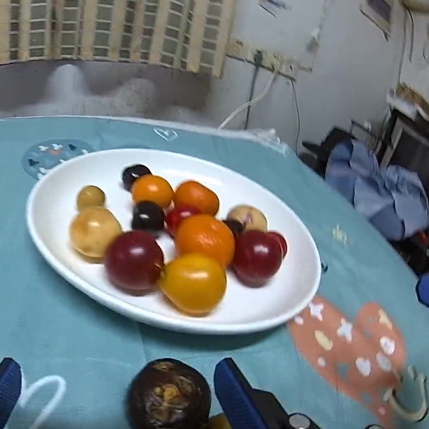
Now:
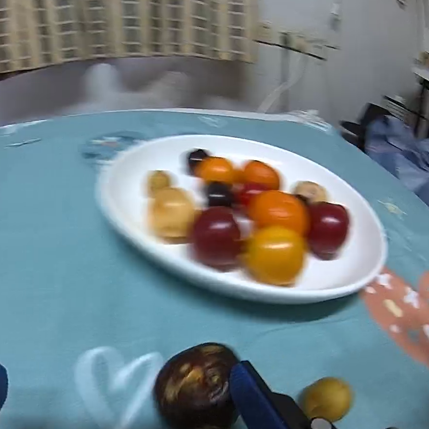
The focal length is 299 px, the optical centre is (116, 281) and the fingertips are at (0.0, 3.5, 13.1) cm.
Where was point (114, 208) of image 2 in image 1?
[37, 223]
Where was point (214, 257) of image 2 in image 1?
[129, 281]
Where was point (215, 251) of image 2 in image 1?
[131, 275]
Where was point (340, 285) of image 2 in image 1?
[263, 318]
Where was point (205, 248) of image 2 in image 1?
[120, 272]
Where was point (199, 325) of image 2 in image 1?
[109, 350]
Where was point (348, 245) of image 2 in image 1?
[279, 275]
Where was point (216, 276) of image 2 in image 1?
[128, 302]
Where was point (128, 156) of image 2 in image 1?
[63, 169]
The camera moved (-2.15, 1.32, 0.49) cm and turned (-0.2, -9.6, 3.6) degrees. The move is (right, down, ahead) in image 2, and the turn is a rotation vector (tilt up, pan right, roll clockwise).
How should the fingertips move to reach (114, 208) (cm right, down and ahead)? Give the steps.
Same point in image 1: (37, 223)
Lens distortion: too large to triangulate
Depth by eye: about 20.6 cm
Right of the camera = (x - centre x) * depth / focal length = (114 - 116) * 20.6 / 299 = -0.1 cm
Down from the camera = (y - centre y) * depth / focal length = (208 - 281) * 20.6 / 299 = -5.0 cm
From the fingertips = (right, down, depth) - fingertips = (-0.1, -5.0, 20.6) - (0.0, 3.5, 13.1) = (-0.1, -8.5, 7.5) cm
Between the fingers? no
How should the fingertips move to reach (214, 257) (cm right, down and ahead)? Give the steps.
Same point in image 1: (129, 281)
Lens distortion: too large to triangulate
Depth by eye: about 17.8 cm
Right of the camera: about 6.1 cm
Down from the camera: about -1.5 cm
From the fingertips = (right, down, depth) - fingertips = (6.1, -1.5, 17.8) - (0.0, 3.5, 13.1) = (6.1, -5.0, 4.7) cm
Between the fingers? no
